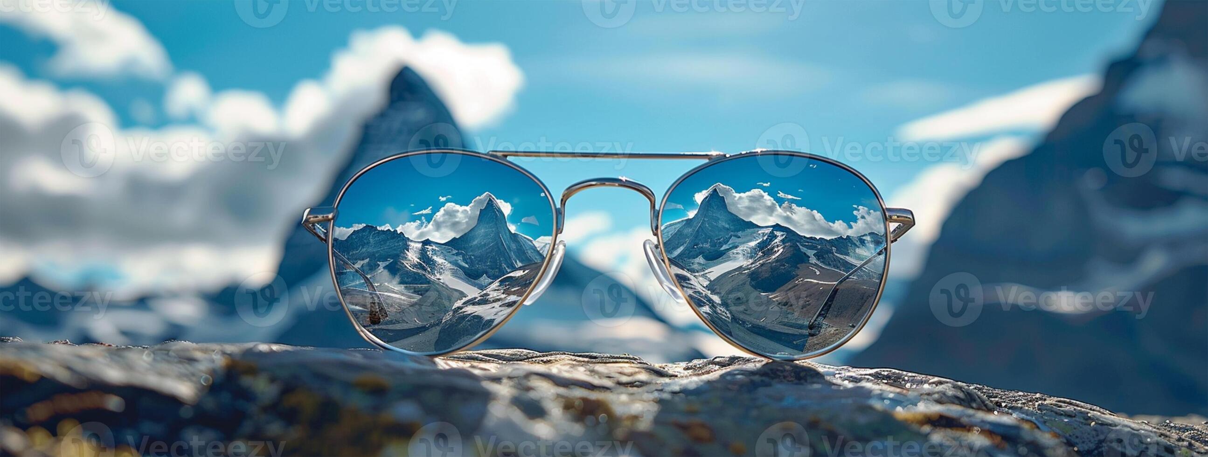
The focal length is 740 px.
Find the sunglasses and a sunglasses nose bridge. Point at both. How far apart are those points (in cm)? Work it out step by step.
Sunglasses: pixel (703, 245), depth ≈ 16.7 cm
Sunglasses nose bridge: pixel (609, 184), depth ≈ 17.3 cm
Difference across the image ≈ 2.6 cm
Depth difference = 17.3 − 16.7 = 0.6 cm
Distance = √(difference across the image² + depth difference²) = √(2.6² + 0.6²) = 2.7 cm
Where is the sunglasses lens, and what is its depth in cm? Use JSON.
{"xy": [778, 250], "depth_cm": 16.2}
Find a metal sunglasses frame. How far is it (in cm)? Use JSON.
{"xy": [713, 157], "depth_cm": 17.7}
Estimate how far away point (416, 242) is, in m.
0.162
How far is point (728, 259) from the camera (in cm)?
16.4
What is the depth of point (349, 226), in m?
0.165
